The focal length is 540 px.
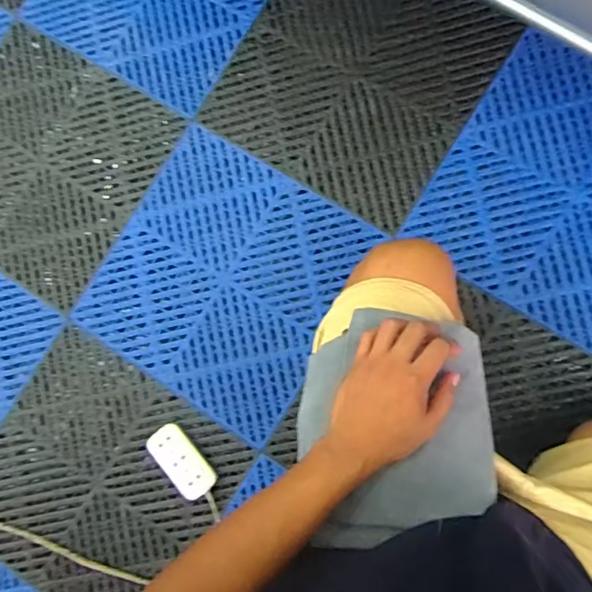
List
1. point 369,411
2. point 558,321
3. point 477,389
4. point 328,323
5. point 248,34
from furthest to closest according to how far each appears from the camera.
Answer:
point 248,34 → point 558,321 → point 328,323 → point 477,389 → point 369,411

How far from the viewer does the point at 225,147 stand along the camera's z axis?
0.910 metres

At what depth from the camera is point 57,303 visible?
0.925 meters

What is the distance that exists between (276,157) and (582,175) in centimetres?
47.3

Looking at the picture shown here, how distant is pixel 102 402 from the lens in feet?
2.978

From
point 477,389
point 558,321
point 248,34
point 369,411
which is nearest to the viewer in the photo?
point 369,411

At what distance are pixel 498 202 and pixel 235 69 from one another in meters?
0.489

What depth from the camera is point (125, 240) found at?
0.924m

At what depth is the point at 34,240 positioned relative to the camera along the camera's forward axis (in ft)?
3.097

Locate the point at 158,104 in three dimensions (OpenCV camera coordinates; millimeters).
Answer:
(-238, -331, 936)

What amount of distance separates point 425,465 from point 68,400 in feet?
2.114

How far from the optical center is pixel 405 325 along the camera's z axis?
1.729 ft

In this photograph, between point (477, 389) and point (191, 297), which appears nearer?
point (477, 389)

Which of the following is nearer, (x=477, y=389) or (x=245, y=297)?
(x=477, y=389)

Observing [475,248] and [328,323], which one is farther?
[475,248]

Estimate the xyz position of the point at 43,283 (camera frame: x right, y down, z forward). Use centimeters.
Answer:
(-43.4, -2.2, 93.4)

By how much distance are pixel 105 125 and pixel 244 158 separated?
0.262 meters

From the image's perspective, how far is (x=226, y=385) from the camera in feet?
2.872

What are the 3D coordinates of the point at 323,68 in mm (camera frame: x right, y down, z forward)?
(46, -376, 899)

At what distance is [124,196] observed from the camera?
933mm

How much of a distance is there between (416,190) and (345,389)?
1.435 feet

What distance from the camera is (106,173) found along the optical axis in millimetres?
945

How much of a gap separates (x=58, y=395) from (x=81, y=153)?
16.57 inches
